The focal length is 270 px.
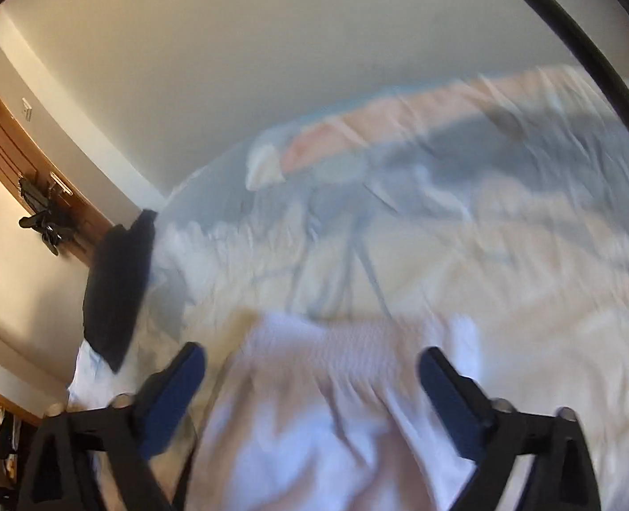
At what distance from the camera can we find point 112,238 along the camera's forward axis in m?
0.411

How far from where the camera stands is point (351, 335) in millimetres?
183

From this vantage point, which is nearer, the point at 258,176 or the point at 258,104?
the point at 258,176

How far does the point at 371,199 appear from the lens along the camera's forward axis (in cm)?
22.2

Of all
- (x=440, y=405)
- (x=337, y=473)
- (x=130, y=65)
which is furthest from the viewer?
(x=130, y=65)

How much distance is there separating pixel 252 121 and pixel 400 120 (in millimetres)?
526

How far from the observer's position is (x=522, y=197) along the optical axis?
0.161 m

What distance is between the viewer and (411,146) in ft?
0.678

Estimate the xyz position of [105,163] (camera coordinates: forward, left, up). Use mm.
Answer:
(717, 735, 339)

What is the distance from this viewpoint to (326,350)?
0.183 m

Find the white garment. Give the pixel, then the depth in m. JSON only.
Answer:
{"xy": [316, 422], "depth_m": 0.157}

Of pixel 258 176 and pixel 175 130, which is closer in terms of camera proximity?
pixel 258 176

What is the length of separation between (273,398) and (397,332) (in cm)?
10.0

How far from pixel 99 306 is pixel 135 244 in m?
0.141

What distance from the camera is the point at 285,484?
13.6 centimetres

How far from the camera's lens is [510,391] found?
0.386ft

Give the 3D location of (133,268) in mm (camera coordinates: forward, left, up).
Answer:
(384, 303, -18)

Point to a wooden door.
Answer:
(10,144)

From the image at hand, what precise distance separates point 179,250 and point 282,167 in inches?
7.19
